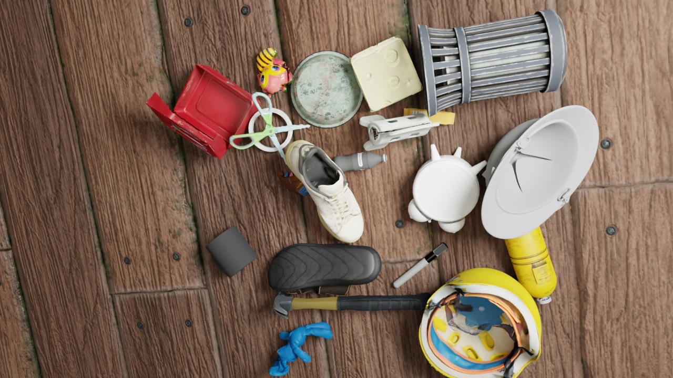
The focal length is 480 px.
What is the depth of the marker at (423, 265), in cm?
100.8
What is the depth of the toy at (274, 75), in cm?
99.6
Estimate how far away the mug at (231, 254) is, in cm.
107.5
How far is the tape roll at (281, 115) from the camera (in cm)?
102.3
